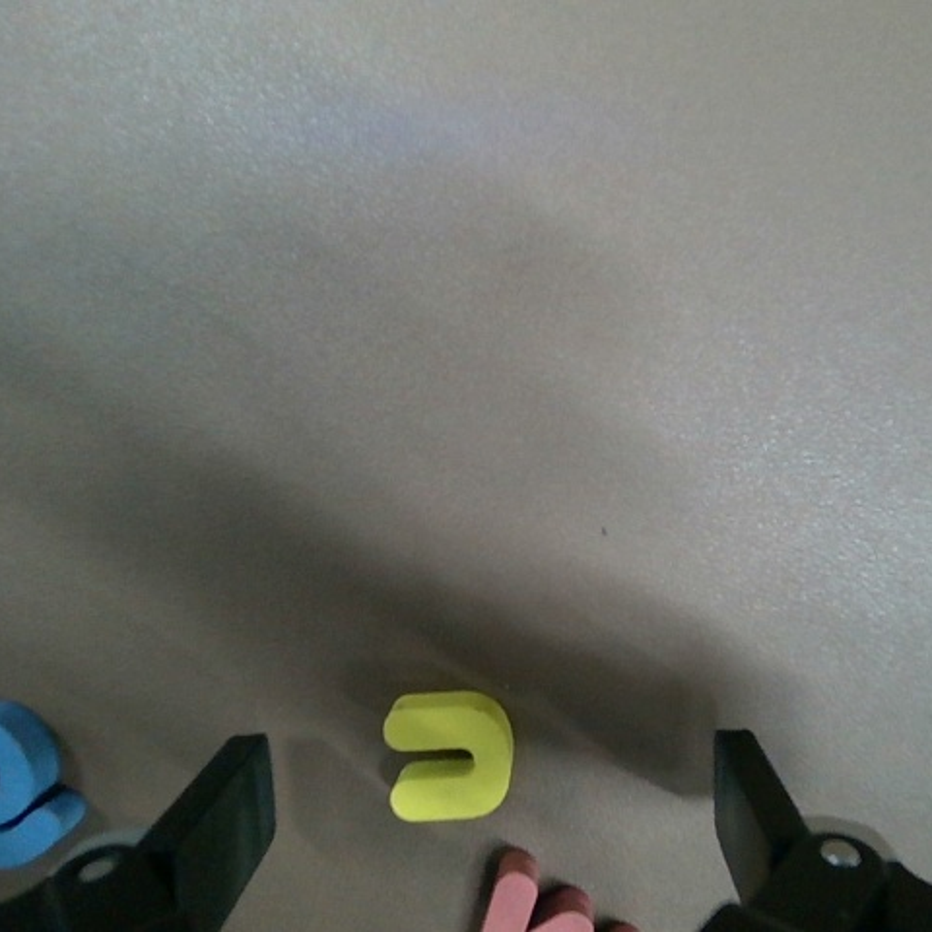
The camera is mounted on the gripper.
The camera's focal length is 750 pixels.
### How far away from the fingertips is the yellow letter located at 488,750?
0.7in

